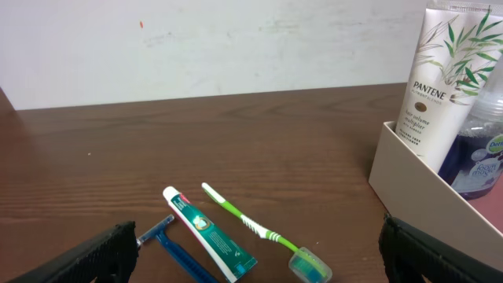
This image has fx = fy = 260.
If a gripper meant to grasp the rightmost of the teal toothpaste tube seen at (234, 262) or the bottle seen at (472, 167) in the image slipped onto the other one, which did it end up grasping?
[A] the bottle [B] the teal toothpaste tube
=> B
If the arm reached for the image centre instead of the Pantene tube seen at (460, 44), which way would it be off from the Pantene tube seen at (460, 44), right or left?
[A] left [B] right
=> A
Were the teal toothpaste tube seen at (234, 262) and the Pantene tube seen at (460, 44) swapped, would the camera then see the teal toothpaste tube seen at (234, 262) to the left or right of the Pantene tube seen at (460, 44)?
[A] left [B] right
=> B
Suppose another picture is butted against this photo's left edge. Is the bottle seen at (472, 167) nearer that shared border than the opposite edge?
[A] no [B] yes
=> A
